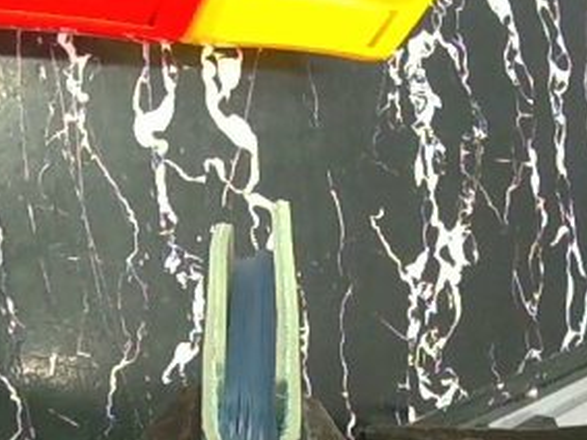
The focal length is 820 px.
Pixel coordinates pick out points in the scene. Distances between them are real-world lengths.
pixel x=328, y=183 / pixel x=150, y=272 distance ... 11.4 cm
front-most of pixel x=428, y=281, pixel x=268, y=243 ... Pixel x=268, y=243
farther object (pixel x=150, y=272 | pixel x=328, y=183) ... Pixel x=328, y=183
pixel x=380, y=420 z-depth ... 44.3 cm
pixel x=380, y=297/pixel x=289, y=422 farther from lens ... Pixel x=380, y=297
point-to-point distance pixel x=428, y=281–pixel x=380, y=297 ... 4.1 cm
